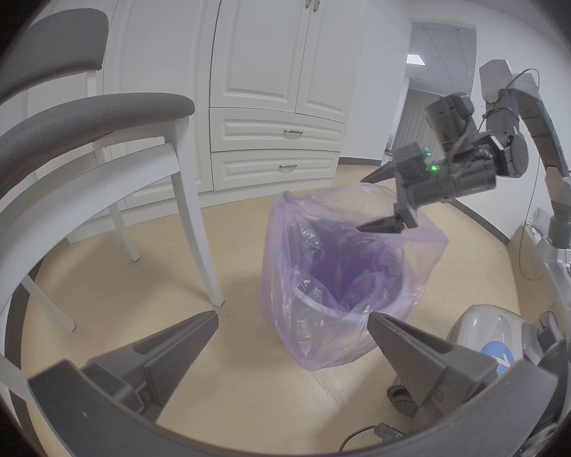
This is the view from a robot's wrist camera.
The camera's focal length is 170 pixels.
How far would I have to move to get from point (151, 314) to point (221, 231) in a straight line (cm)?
39.0cm
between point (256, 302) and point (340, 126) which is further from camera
point (340, 126)
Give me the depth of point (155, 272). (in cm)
43.9cm
